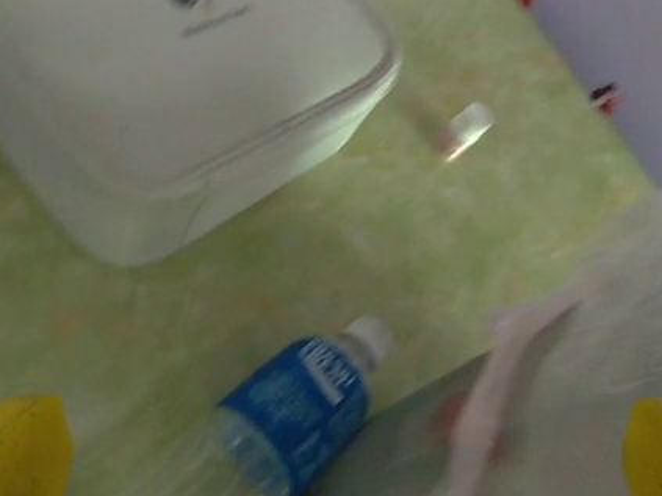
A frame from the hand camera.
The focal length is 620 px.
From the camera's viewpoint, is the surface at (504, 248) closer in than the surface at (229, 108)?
No
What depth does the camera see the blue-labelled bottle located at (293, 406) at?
Approximately 332 millimetres
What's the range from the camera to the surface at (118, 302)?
Approximately 375 millimetres
